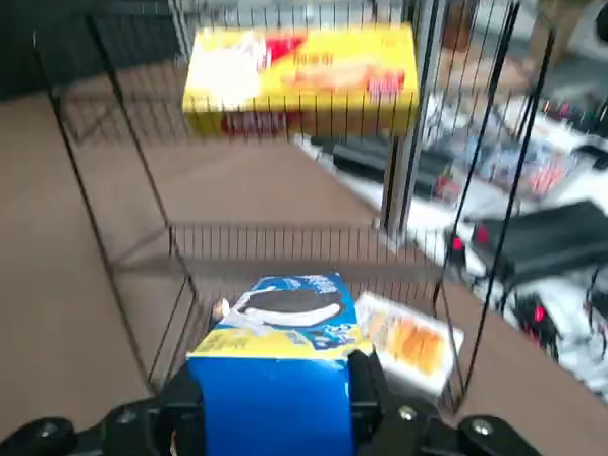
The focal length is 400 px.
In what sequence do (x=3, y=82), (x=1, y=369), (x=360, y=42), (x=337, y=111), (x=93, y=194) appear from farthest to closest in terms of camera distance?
(x=3, y=82)
(x=93, y=194)
(x=1, y=369)
(x=360, y=42)
(x=337, y=111)

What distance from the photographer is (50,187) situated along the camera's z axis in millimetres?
940

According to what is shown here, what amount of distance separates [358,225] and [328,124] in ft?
1.537

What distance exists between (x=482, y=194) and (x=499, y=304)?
0.299m

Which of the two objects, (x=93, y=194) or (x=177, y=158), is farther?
(x=177, y=158)

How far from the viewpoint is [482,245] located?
0.703m

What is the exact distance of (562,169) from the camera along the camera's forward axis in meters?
0.865

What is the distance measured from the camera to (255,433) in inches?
4.39

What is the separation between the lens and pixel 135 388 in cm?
55.8

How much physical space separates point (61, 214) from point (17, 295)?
0.224 meters

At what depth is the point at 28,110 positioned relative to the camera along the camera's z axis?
1271mm

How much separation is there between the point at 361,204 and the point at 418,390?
0.432m

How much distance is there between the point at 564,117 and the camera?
106.1 centimetres

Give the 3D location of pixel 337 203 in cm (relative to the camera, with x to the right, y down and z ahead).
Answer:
(7.2, -5.3, 84.7)

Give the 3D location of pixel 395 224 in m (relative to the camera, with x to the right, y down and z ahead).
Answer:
(0.170, -0.006, 0.728)

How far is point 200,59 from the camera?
35.6 cm

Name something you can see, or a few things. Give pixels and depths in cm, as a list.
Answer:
- snack shelf [285, 234]: 77.9 cm
- Oreo cookies [275, 382]: 11.2 cm

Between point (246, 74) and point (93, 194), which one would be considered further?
point (93, 194)
